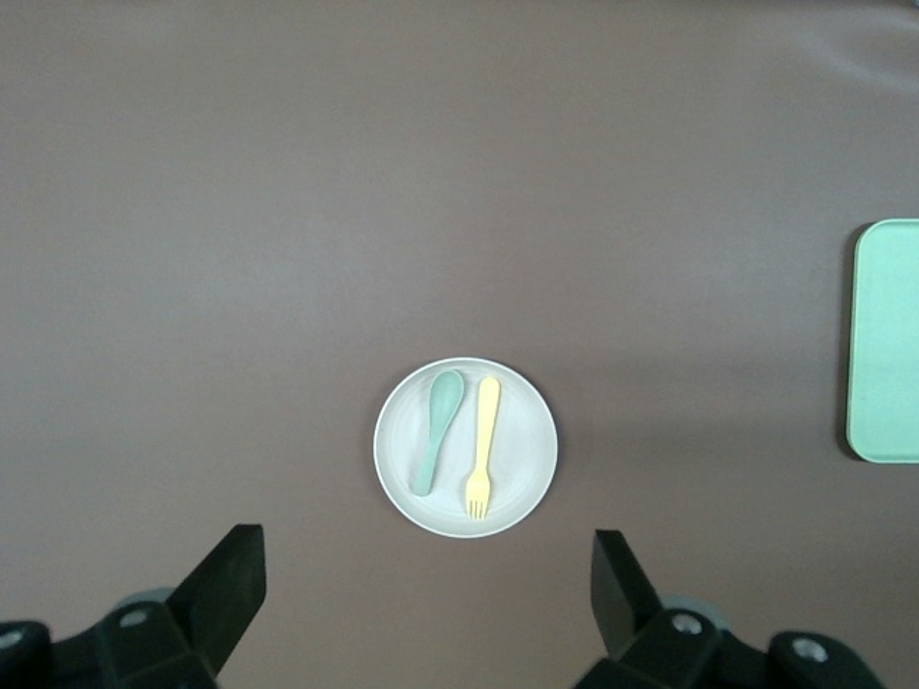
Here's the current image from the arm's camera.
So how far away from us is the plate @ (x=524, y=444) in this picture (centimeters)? 62.2 cm.
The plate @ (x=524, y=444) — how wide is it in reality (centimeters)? 20.1 cm.
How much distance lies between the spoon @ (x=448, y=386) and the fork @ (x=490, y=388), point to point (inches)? 1.8 in.
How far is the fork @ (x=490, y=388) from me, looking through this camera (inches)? 24.0 in.
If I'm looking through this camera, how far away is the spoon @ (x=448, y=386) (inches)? 23.9 in.
